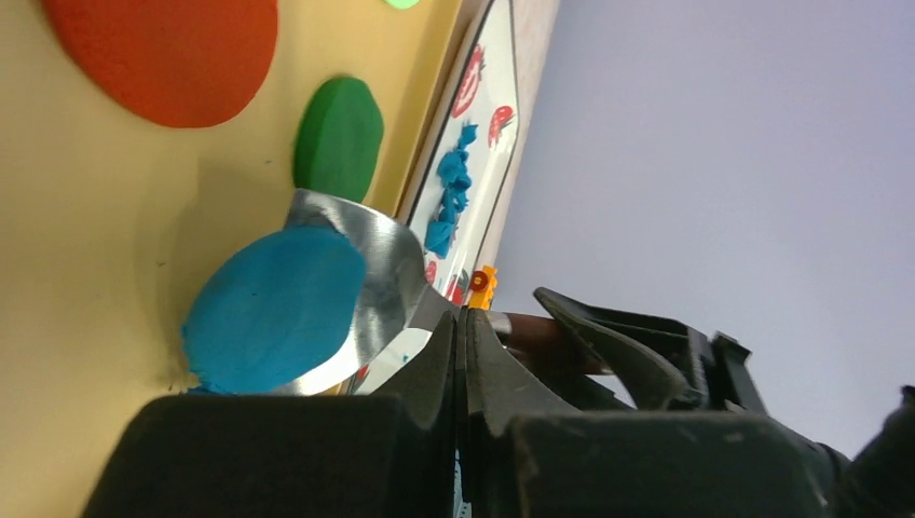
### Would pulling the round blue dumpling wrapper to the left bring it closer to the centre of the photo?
no

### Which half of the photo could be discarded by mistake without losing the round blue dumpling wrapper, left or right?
right

